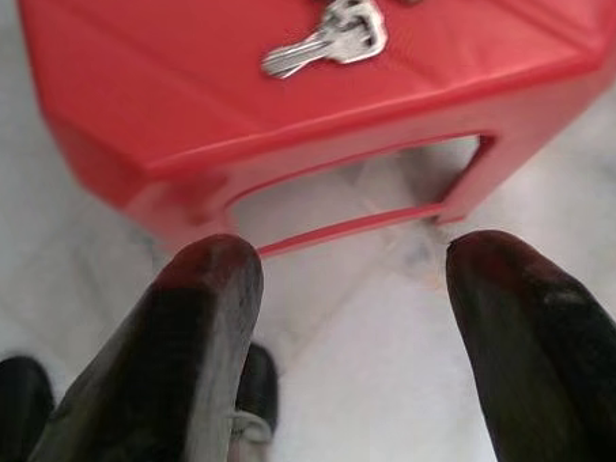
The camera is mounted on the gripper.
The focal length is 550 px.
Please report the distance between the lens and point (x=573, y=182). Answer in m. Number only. 0.668
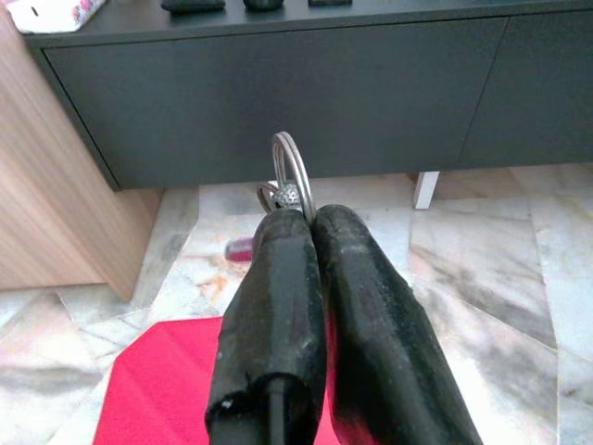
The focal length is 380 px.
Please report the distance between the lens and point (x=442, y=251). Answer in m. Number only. 0.967
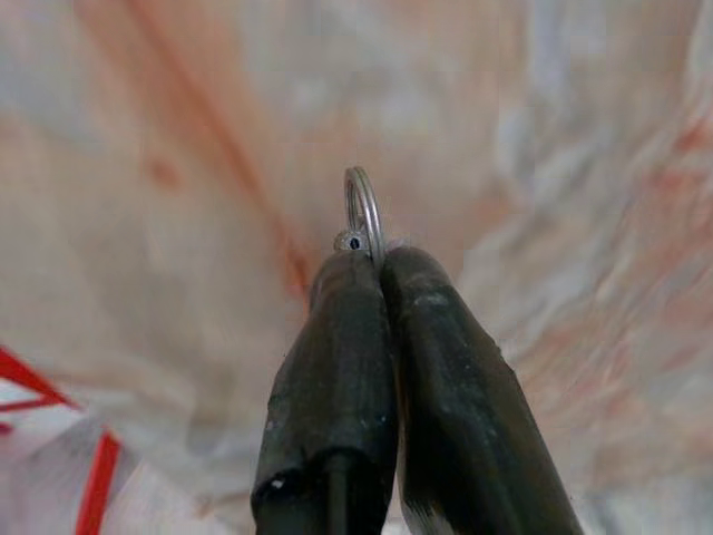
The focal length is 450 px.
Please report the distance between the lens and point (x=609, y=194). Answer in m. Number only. 0.191
